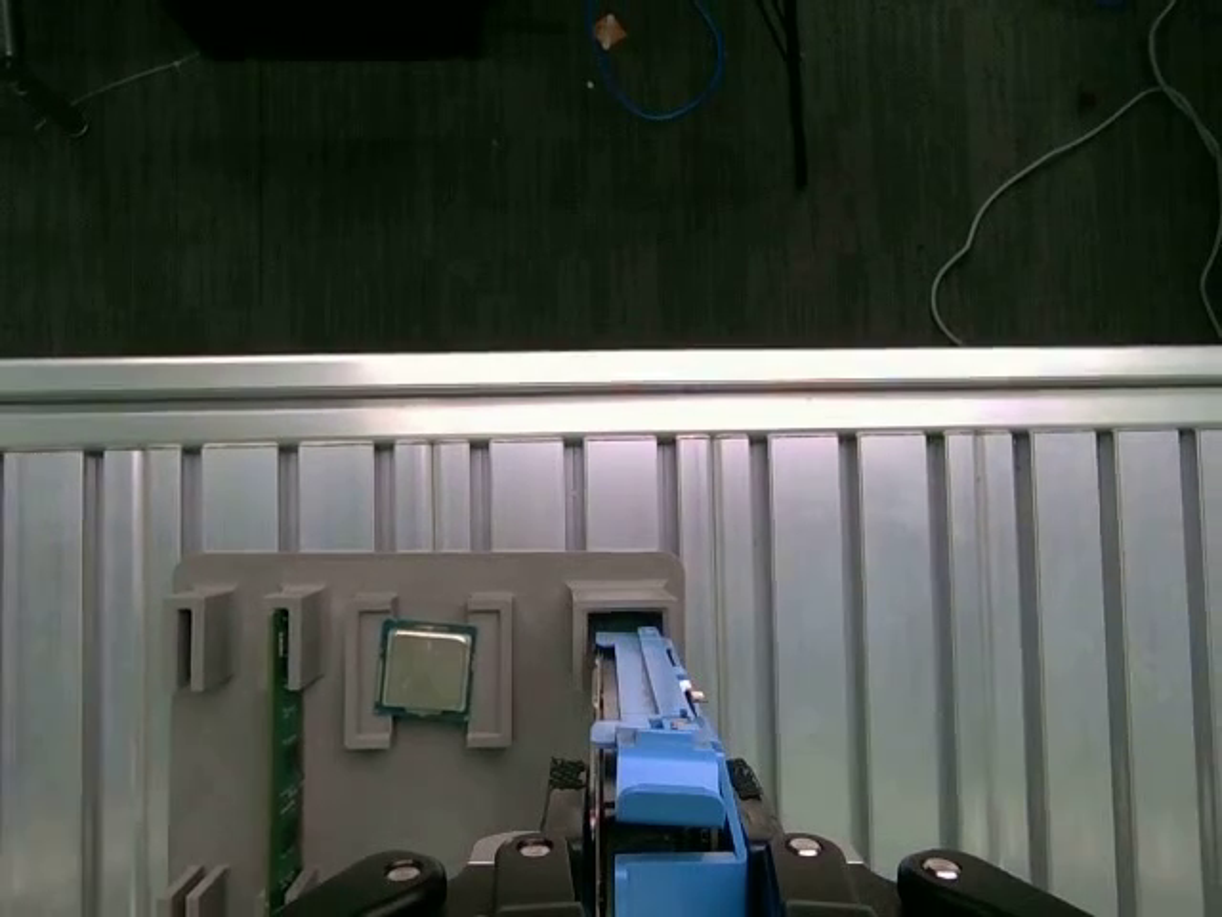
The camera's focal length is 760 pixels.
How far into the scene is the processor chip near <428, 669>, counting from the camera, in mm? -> About 293 millimeters
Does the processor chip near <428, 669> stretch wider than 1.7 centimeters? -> Yes
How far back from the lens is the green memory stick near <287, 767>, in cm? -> About 28.7 centimeters
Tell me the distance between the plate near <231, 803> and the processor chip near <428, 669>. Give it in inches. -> About 3.8 inches
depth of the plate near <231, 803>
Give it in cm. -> About 29.8 centimeters
